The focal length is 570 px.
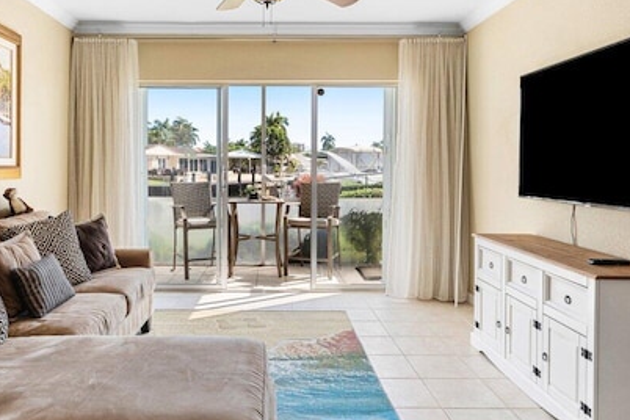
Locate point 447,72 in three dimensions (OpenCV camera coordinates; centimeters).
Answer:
(124, -130, 545)

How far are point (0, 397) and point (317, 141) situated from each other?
4185mm

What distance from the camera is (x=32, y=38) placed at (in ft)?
14.2

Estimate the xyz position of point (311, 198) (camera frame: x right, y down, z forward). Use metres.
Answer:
(-0.05, -0.12, 5.80)

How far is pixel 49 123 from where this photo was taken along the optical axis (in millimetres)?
4728

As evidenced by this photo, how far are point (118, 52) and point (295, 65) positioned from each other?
1.70 metres

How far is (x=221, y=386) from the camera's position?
6.61 feet

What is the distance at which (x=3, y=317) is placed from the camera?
2.56 m

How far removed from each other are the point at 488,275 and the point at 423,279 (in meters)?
1.73

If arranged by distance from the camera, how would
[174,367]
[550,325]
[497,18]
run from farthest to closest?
[497,18] → [550,325] → [174,367]

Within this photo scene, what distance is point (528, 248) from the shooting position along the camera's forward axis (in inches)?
135

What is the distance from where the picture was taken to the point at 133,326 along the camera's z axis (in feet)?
11.9

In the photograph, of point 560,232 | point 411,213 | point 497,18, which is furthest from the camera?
point 411,213

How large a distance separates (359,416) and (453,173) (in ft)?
10.2

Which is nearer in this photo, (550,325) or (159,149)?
(550,325)

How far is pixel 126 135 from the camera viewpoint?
17.3 ft

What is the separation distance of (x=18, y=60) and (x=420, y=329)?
3.67 m

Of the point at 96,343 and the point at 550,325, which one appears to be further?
the point at 550,325

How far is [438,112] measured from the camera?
215 inches

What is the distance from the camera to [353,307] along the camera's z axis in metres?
5.20

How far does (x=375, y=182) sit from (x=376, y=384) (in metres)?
2.75

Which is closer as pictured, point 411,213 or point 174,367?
point 174,367

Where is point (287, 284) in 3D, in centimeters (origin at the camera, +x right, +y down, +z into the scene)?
(-29, 75, 586)
